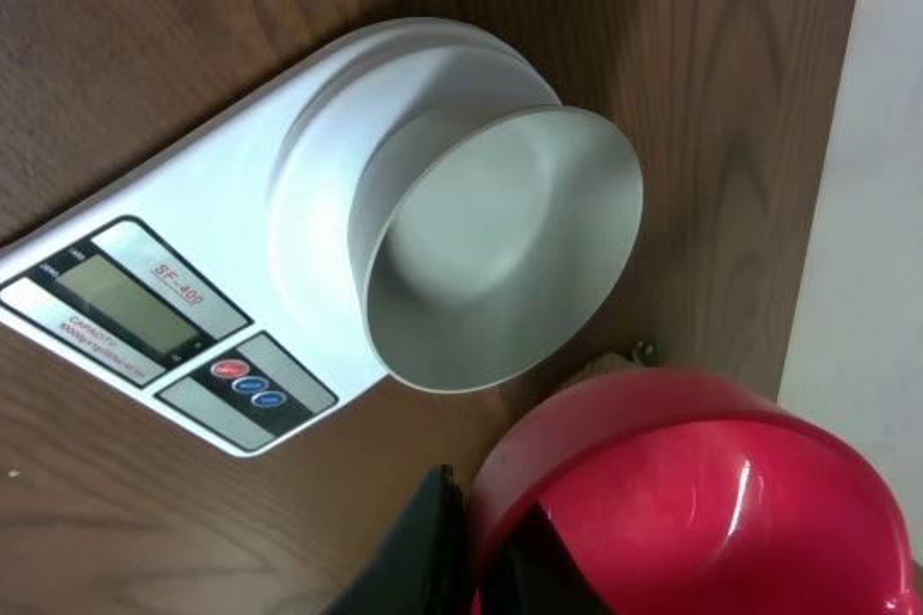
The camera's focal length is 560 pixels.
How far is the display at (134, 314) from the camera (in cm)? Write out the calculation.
Physical size: about 4.9 cm
Endpoints: (73, 266), (175, 346)
Size in pixels = sqrt((175 - 73)^2 + (346 - 266)^2) = 130 px
Distance from the camera = focal length * physical size / size in pixels = 560 * 4.9 / 130 = 21.1 cm
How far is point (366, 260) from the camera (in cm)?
17.1
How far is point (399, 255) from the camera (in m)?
0.23
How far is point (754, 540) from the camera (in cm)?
10.6
